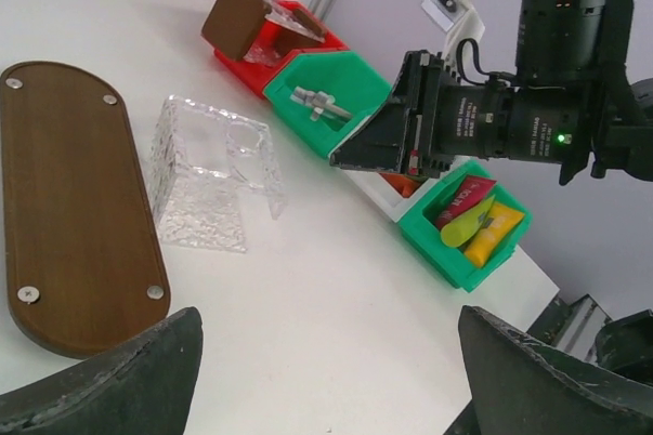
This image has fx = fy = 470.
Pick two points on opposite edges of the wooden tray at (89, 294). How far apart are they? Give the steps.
True size: about 10.6 cm
Opposite edges: (4, 221), (143, 188)
Size in the image = sqrt((143 - 4)^2 + (221 - 188)^2) = 143 px
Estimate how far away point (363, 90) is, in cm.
70.6
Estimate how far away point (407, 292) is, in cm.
53.6
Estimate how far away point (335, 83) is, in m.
0.710
